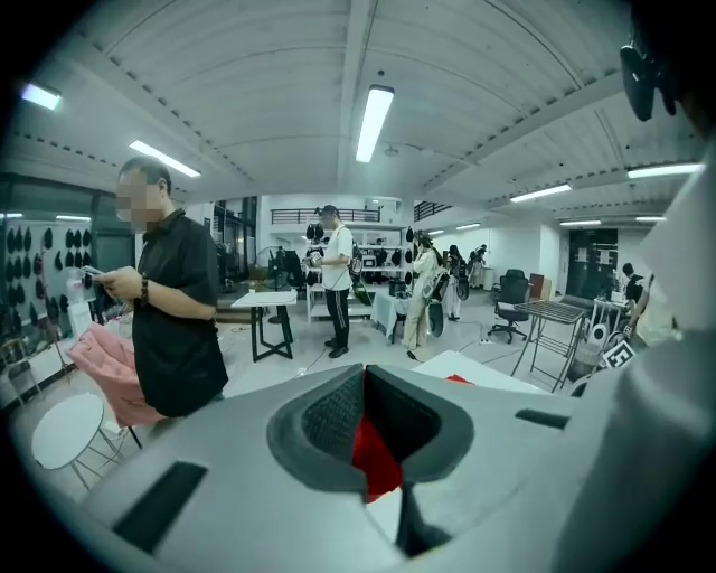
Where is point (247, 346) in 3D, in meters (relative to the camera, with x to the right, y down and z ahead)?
(-1.609, 0.908, 2.054)

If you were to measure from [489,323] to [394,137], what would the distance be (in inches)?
143.61

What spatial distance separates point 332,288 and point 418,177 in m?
2.92

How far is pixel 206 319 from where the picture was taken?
1.483 ft

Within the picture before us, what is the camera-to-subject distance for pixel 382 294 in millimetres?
2613

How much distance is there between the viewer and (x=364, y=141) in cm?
155.3

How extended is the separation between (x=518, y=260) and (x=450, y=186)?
126.61 inches

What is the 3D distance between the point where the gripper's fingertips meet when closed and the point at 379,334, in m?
2.69

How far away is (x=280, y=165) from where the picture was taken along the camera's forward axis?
8.001 feet

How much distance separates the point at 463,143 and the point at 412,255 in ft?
6.62

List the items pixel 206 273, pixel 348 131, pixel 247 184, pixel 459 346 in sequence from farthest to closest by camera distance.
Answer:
pixel 247 184
pixel 459 346
pixel 348 131
pixel 206 273

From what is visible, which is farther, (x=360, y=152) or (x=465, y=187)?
(x=465, y=187)

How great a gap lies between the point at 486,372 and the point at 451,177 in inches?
125.05

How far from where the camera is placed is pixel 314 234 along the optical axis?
2854 mm

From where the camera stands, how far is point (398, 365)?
1836mm

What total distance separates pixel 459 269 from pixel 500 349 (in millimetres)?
1821

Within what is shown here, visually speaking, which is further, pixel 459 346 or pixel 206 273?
pixel 459 346

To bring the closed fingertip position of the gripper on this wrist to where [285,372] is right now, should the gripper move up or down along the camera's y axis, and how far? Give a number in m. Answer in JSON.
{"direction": "down", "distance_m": 0.933}

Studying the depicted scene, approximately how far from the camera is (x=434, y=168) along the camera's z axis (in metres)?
2.60

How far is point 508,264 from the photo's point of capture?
4.32m

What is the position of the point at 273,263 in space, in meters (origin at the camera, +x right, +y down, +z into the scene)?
(-1.627, -0.354, 2.924)

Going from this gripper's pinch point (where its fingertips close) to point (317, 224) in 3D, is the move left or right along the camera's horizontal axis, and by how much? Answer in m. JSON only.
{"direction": "left", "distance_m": 0.778}

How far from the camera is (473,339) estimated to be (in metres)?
2.33

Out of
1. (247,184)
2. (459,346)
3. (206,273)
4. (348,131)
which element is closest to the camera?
(206,273)

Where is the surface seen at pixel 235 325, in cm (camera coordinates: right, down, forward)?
(-231.9, 78.7, 265.4)

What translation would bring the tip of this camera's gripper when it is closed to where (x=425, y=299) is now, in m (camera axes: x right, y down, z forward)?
(0.788, 0.154, 1.896)

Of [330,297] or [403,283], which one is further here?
[403,283]
